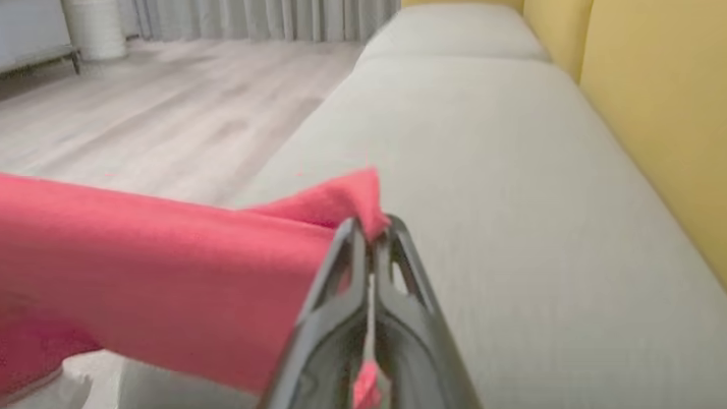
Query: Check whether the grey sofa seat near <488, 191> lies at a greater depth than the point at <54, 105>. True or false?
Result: False.
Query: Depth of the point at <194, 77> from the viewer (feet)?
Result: About 8.6 feet.
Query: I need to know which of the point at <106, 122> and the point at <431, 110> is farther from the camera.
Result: The point at <106, 122>.
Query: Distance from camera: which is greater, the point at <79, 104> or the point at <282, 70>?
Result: The point at <282, 70>.
